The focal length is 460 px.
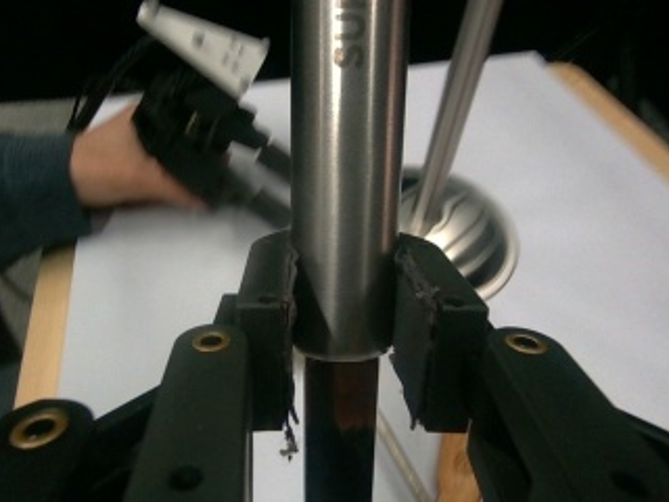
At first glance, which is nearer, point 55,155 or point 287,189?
point 55,155

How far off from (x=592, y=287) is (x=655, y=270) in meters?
0.053

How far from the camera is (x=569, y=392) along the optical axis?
0.063 m

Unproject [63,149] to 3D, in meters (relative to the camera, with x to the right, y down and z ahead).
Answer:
(-0.201, -0.075, 0.319)

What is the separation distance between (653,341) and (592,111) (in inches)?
10.36

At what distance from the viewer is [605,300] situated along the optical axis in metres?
0.335

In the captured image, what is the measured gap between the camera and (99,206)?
0.359m

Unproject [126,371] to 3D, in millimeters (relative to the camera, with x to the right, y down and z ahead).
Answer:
(-133, 77, 280)

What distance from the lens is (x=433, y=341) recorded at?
0.077 metres

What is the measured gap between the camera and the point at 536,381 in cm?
6.5

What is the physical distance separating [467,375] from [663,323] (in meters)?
0.318

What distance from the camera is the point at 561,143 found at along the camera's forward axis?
44.5cm

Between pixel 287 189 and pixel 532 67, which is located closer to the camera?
pixel 287 189

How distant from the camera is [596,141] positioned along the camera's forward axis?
449mm

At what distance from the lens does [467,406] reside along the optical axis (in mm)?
80

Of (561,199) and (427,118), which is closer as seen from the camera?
(561,199)

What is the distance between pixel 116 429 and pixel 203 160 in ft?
0.850

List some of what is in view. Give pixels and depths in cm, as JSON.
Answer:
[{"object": "thin pole", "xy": [460, 95], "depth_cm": 26.4}]
